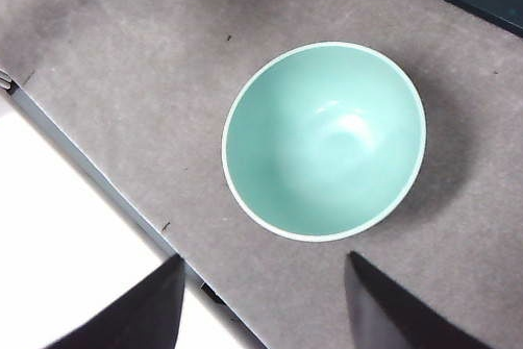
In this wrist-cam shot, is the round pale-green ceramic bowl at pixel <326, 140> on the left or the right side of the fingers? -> right
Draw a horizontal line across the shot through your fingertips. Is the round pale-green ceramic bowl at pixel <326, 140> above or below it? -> above
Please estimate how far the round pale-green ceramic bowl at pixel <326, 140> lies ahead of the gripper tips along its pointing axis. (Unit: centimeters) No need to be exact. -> 20 cm
